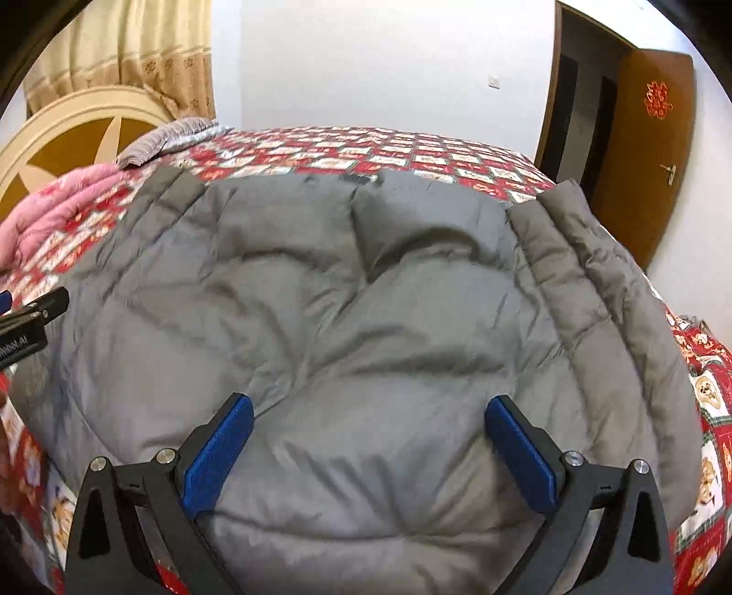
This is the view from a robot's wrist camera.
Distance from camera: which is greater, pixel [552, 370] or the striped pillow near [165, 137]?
The striped pillow near [165, 137]
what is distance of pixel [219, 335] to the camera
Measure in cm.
~13.4 cm
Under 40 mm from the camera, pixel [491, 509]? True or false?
False
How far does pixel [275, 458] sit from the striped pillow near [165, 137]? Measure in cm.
~146.3 cm
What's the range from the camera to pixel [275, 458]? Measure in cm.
~8.8 cm
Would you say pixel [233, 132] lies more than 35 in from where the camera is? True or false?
True
